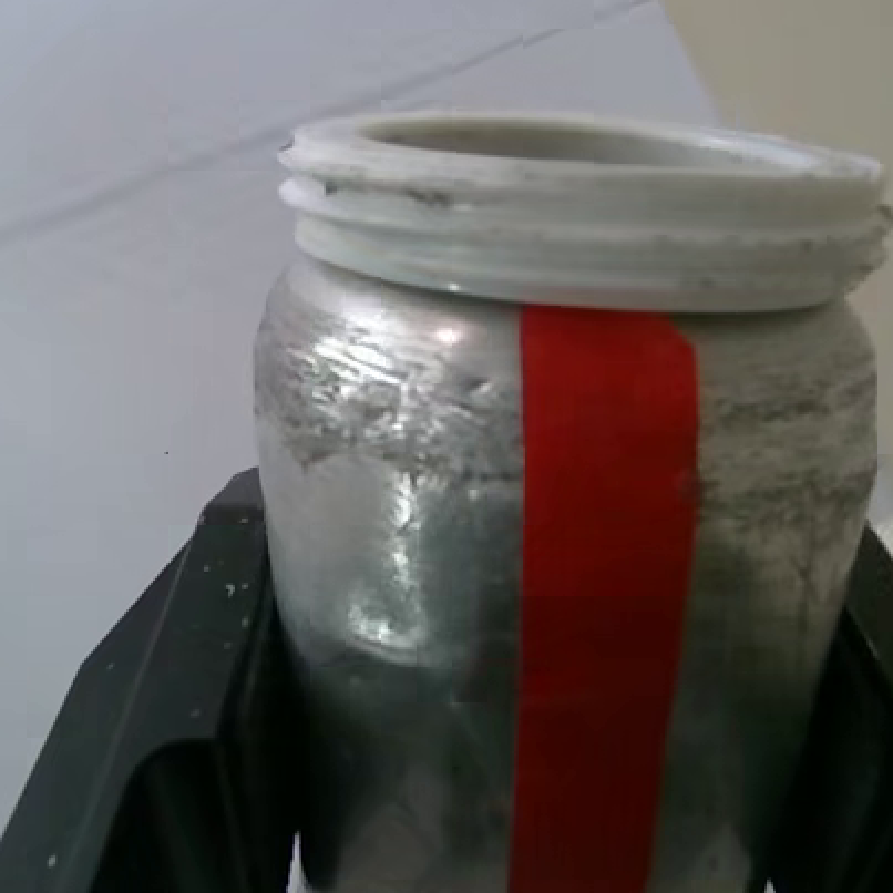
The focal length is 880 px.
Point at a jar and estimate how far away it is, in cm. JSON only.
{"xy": [575, 575], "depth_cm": 5.4}
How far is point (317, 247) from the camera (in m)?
0.061
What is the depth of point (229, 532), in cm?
7.0
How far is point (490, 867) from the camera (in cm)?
6.0
